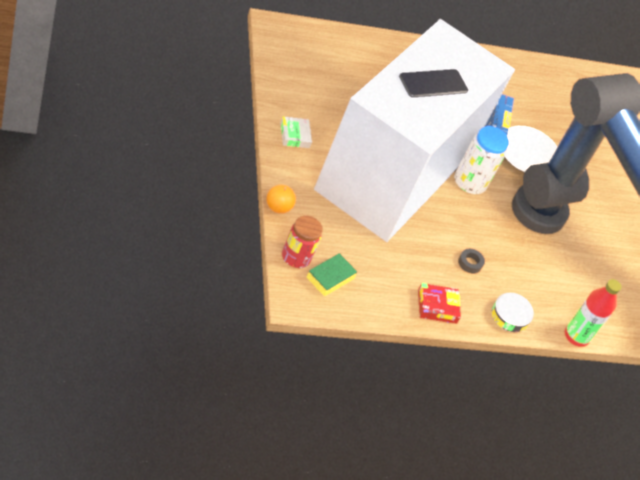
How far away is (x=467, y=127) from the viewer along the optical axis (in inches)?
120.00

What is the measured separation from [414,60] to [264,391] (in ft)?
4.055

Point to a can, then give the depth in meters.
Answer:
(512, 312), 2.796 meters

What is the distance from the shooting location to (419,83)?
2765 millimetres

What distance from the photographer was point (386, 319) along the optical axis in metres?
2.739

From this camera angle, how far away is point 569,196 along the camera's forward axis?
294.4 cm

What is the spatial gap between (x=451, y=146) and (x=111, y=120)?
1.441 m

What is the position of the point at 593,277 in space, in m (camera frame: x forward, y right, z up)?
(2.973, 0.618, -0.085)

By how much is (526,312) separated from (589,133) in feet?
1.324

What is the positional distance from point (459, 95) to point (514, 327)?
505 mm

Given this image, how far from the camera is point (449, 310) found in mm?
2764

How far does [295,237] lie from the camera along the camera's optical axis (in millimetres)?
2693

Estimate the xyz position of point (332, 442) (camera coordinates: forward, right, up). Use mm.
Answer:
(3639, 35, -560)

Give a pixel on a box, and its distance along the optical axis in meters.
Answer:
[296,132], 2.975 meters

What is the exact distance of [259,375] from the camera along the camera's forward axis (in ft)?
12.177

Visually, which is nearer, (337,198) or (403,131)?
(403,131)

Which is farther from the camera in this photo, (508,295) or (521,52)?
(521,52)

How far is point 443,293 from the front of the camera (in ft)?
9.151

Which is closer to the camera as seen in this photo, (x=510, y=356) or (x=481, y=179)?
(x=481, y=179)
